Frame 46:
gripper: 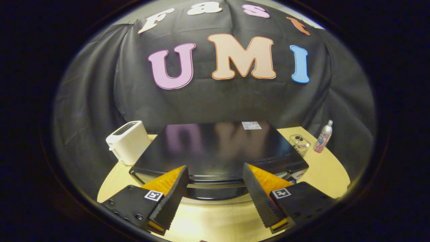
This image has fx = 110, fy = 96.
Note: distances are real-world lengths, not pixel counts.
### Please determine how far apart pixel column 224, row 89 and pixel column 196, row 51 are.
0.284 metres

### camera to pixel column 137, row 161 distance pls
Somewhere near 0.160 metres.

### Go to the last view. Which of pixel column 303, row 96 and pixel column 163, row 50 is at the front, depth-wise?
I'd say pixel column 163, row 50.

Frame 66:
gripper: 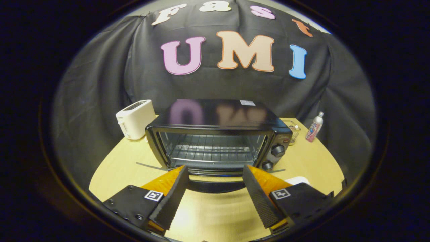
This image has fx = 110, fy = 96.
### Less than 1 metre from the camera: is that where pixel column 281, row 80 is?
Yep.

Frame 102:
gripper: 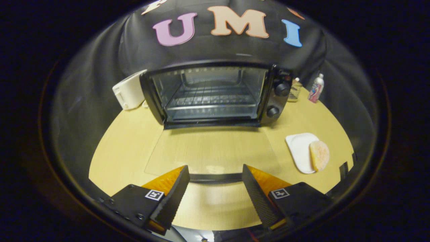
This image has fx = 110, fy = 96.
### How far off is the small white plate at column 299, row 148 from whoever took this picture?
I'd say 0.233 metres.

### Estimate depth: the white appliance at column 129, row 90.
0.335 metres from the camera.

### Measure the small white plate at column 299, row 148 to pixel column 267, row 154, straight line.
Roughly 0.100 metres in a straight line.

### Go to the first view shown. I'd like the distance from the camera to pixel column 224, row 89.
0.546 metres, roughly.

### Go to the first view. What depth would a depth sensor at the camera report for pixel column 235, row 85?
It's roughly 0.533 metres from the lens.

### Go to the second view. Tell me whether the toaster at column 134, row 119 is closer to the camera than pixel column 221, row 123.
Nope.

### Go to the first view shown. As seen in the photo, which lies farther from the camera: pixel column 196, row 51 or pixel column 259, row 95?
It would be pixel column 259, row 95.

